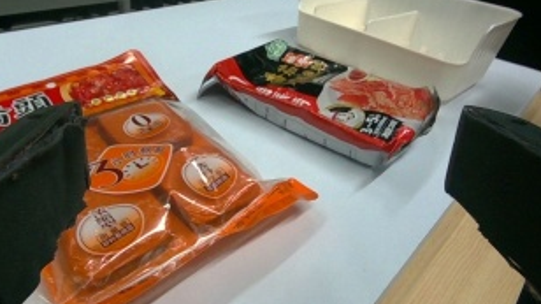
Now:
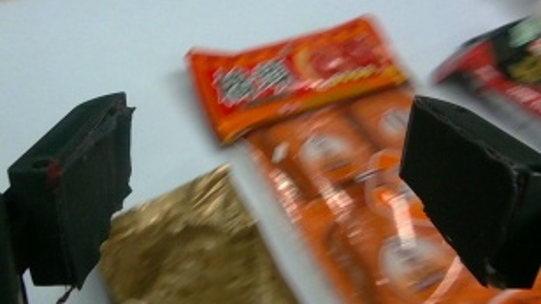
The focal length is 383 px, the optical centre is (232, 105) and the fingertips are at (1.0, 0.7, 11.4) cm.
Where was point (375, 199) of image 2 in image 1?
[92, 183]
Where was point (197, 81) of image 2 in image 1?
out of view
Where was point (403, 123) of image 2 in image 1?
[148, 120]
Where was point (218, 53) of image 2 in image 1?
out of view
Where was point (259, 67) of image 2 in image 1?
[17, 101]
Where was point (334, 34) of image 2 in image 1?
[102, 67]
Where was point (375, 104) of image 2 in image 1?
[126, 111]
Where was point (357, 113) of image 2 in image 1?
[105, 120]
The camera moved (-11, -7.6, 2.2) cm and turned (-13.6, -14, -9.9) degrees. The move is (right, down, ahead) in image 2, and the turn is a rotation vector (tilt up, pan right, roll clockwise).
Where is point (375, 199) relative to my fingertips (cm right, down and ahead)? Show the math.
In image 1: (92, 183)
Lens distortion: small
Without the rotation = (92, 183) rotated by (13.6, 14, 9.9) degrees = (189, 74)
Disparity in x = 189 − 375 = -186 px
Pixels from centre = 189 − 232 = -43 px
Depth = (focal length × move right − pixels from centre × move ahead) / disparity = (383 × (-11) − (-43) × 2.2) / (-186) = (-4213 − (-94.6)) / (-186) = -4118.4 / (-186) = 22.1 cm
Right of the camera = (x − centre x) × depth / focal length = (375 − 232) × 22.1 / 383 = 8.3 cm
Down from the camera = (y − centre y) × depth / focal length = (199 − 105) × 22.1 / 383 = 5.4 cm
Offset = (right, down, depth) − fingertips = (8.3, 5.4, 22.1) − (1.0, 0.7, 11.4) = (7.3, 4.7, 10.7) cm
If I closed now, would that point be between the fingertips? no
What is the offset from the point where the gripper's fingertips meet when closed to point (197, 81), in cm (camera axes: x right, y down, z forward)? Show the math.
In image 1: out of view, so can't triangulate
Estimated depth ≈ 29.0 cm
Right of the camera = (x − centre x) × depth / focal length = (197 − 232) × 29.0 / 383 = -2.7 cm
Down from the camera = (y − centre y) × depth / focal length = (81 − 105) × 29.0 / 383 = -1.8 cm
Offset = (right, down, depth) − fingertips = (-2.7, -1.8, 29.0) − (1.0, 0.7, 11.4) = (-3.7, -2.5, 17.6) cm
If I closed now, would that point be between the fingertips? no
